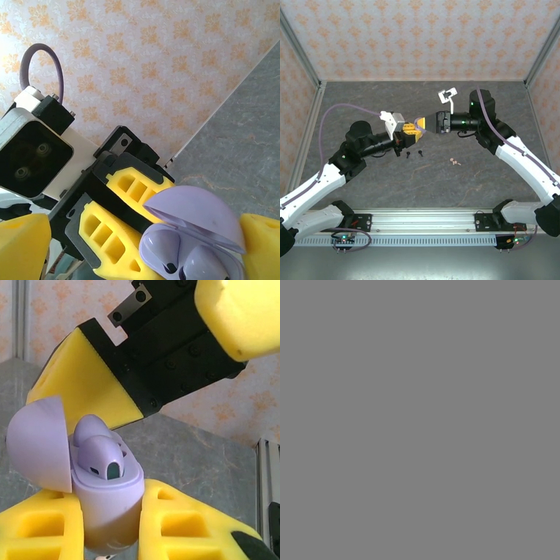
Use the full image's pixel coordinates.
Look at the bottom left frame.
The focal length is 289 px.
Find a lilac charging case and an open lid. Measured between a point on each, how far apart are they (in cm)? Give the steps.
Lilac charging case: pixel (107, 496), depth ≈ 7.2 cm
Open lid: pixel (38, 443), depth ≈ 7.2 cm
Gap in the image plane ≈ 2.2 cm
Depth gap = 7.2 − 7.2 = 0.0 cm
Straight-line distance = √(gap in the image plane² + depth gap²) = √(2.2² + 0.0²) = 2.2 cm
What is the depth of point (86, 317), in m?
0.776
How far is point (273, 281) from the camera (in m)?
0.049
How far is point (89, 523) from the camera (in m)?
0.074
